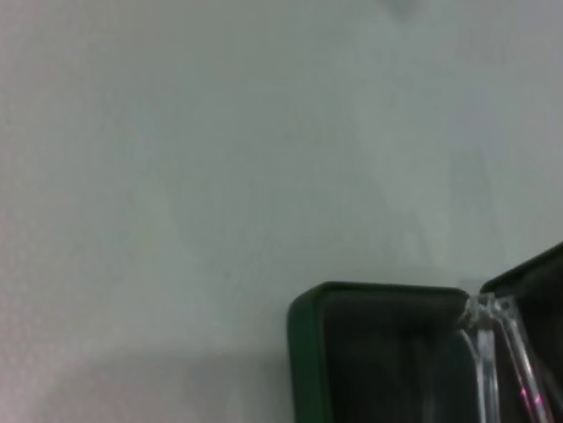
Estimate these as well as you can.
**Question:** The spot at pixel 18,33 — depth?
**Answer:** ~227mm

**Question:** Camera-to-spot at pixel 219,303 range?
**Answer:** ~231mm

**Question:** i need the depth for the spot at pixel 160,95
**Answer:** ~246mm

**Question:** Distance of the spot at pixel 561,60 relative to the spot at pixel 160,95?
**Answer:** ~225mm

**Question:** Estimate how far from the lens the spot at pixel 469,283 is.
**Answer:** ~287mm

